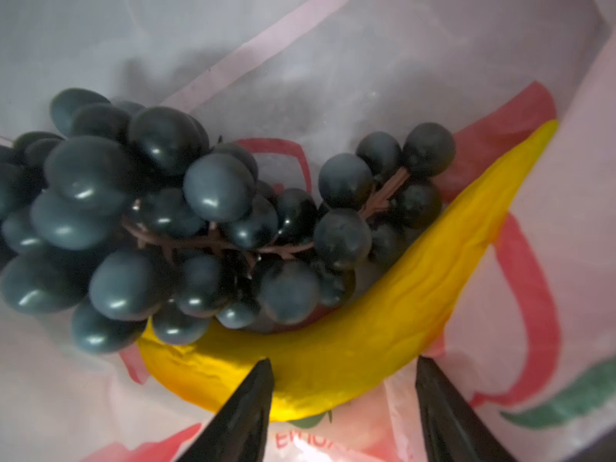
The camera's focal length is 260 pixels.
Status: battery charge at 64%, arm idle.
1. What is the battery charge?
The battery charge is 64%.
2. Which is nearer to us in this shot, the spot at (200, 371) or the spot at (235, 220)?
The spot at (235, 220)
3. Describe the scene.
A bunch of dark grapes and a yellow, curved, banana-like item lie on a pale plastic bag with red and green printing. Two dark gripper fingers reach in from the bottom edge.
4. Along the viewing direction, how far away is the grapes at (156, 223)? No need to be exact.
84 mm
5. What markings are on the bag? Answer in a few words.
Red and green printed shapes
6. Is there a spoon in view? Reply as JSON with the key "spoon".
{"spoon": "no"}
